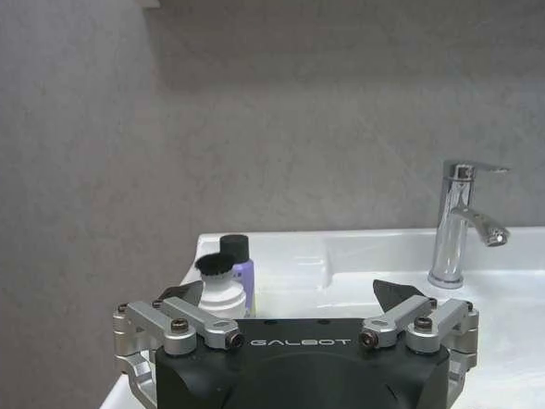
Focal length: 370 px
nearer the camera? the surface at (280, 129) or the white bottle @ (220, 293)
white bottle @ (220, 293)
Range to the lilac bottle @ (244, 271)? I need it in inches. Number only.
16.0
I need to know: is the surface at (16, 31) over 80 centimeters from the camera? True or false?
false
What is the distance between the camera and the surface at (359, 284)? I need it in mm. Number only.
568
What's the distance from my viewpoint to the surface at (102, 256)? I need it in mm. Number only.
641
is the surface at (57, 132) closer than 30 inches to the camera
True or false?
true
